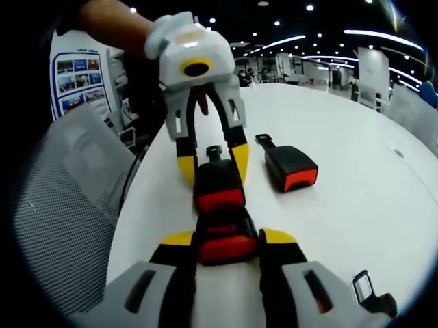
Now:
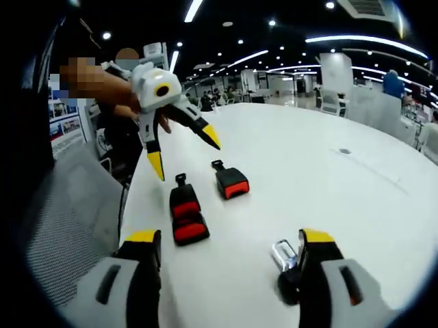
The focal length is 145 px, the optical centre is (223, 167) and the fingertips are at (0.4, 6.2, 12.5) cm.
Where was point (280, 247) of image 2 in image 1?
[360, 281]
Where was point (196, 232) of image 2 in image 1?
[242, 249]
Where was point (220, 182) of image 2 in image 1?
[275, 165]
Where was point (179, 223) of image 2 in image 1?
[214, 229]
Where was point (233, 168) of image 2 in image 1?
[289, 146]
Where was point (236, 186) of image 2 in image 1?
[300, 175]
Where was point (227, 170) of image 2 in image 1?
[281, 148]
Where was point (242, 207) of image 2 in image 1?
[306, 206]
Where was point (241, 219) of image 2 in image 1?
[307, 225]
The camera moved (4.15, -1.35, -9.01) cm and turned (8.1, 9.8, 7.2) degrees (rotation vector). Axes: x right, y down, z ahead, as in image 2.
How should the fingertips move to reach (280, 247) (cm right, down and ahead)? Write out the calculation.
In image 1: (360, 281)
Lens distortion: too large to triangulate
Depth by eye ≈ 15.1 cm
Right of the camera ≈ 7.0 cm
Down from the camera ≈ 9.9 cm
Offset = (right, down, depth) − fingertips = (7.0, 9.9, 15.1) − (0.4, 6.2, 12.5) = (6.6, 3.7, 2.6) cm
Would closing now pinch that exact spot? no
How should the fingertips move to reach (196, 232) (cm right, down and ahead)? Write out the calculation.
In image 1: (242, 249)
Lens distortion: large, but it mostly cancels out here
Without the rotation = (242, 249) rotated by (-8.1, -9.8, -7.2) degrees = (230, 275)
Parallax in y = 275 − 232 = 43 px
Pixels from centre = 275 − 167 = 108 px
Depth = (focal length × move down − pixels from centre × move ahead) / parallax = (145 × (-1.35) − 108 × (-9.01)) / 43 = (-195.75 − (-973.08)) / 43 = 777.33 / 43 = 18.1 cm
Right of the camera ≈ -3.7 cm
Down from the camera ≈ 8.9 cm
Offset = (right, down, depth) − fingertips = (-3.7, 8.9, 18.1) − (0.4, 6.2, 12.5) = (-4.1, 2.7, 5.6) cm
Would closing now pinch that exact spot? no
